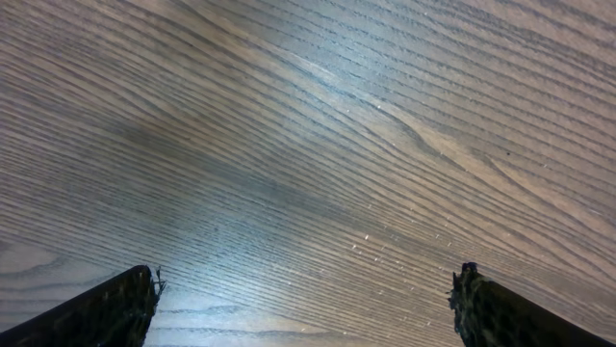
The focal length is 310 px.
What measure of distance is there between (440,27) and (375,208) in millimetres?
118

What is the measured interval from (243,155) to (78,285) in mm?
132

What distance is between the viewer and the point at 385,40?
181 millimetres

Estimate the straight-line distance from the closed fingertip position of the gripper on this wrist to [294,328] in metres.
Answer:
0.154

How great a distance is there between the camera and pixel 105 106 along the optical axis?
167 millimetres

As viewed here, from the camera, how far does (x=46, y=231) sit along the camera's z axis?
0.180 metres

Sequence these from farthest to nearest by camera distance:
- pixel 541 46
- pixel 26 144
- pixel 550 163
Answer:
pixel 550 163 → pixel 541 46 → pixel 26 144

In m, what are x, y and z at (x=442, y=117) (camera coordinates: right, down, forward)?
(0.086, -0.037, 0.200)

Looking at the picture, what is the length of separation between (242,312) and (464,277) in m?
0.167

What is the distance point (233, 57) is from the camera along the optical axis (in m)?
0.171

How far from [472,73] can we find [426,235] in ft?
0.369

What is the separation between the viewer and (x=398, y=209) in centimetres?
21.4

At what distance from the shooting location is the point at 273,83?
17.8 centimetres

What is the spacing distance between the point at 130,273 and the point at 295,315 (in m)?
0.162

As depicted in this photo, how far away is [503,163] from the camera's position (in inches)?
8.56

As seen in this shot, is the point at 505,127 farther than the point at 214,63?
Yes

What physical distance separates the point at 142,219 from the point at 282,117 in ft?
0.341

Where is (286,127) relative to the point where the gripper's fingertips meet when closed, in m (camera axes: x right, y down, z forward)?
(-0.013, -0.061, 0.091)

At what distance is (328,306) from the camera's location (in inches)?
8.94

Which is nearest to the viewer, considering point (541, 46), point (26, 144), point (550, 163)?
point (26, 144)

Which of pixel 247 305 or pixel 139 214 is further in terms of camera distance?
pixel 247 305

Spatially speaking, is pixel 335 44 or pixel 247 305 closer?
pixel 335 44

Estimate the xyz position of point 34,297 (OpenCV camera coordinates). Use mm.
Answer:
(-169, 75, 190)

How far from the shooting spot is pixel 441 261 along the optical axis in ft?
0.761

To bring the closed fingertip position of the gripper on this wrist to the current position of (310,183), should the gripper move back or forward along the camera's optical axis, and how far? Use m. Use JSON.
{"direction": "forward", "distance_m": 0.103}

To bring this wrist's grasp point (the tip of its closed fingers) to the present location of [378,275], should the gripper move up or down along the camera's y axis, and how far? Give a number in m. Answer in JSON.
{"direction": "down", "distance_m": 0.040}

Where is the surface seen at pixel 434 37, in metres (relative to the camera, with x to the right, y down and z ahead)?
(0.075, -0.082, 0.186)
